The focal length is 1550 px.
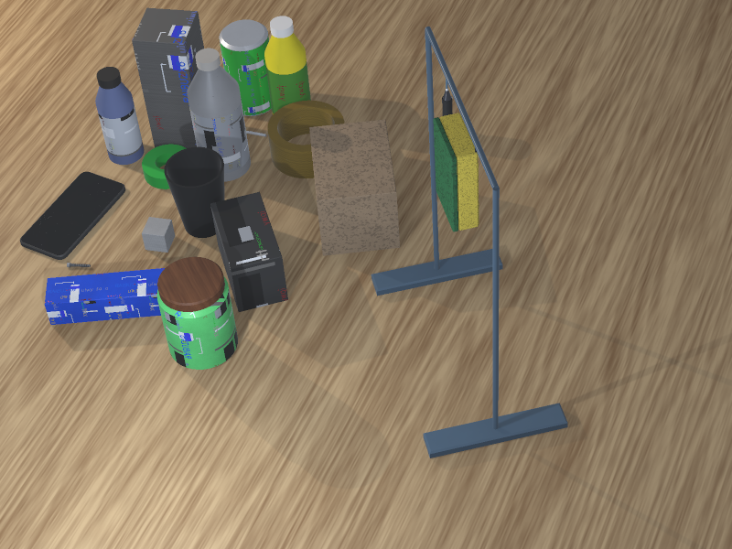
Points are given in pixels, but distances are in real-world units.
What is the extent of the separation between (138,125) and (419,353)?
52.8cm

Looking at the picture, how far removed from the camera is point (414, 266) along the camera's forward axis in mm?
1910

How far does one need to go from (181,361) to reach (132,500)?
0.629 ft

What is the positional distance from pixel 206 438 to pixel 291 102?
53.4 cm

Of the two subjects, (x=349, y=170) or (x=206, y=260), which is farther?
(x=349, y=170)

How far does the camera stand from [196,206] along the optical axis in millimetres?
1932

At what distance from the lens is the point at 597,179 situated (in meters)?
2.01

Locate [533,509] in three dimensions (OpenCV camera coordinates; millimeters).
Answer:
(181, 253, 1670)

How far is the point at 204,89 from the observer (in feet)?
6.41

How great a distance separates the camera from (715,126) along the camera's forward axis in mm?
2070

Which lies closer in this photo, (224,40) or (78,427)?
(78,427)

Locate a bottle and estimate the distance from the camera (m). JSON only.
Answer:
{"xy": [118, 118], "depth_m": 2.028}

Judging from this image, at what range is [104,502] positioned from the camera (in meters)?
1.71

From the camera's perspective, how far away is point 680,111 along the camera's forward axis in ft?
6.87

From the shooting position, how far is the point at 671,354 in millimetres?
1805

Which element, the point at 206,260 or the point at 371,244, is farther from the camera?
the point at 371,244

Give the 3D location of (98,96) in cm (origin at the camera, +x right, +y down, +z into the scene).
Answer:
(-34.9, -23.2, 202.0)

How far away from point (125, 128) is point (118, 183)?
73 millimetres
